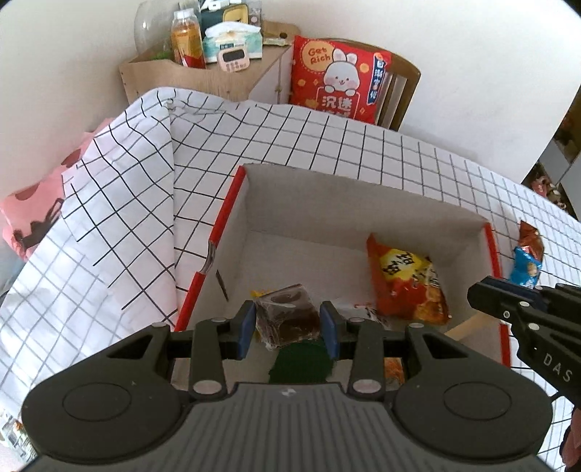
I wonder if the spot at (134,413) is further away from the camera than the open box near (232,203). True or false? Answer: false
